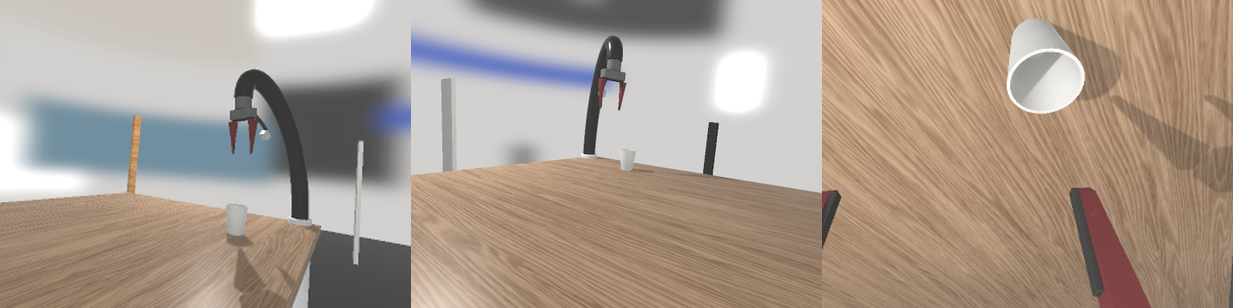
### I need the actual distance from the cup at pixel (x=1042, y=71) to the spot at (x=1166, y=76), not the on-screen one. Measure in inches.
6.4 inches

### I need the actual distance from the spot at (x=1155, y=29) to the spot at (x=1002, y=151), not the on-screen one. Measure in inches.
9.7 inches

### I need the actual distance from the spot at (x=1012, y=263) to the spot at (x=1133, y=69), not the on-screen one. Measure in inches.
20.1 inches

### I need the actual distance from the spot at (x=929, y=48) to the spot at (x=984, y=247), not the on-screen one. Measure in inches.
18.0 inches

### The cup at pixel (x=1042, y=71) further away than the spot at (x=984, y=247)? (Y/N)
N

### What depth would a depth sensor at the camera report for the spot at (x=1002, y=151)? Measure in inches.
18.2 inches

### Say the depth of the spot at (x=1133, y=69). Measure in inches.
15.1 inches

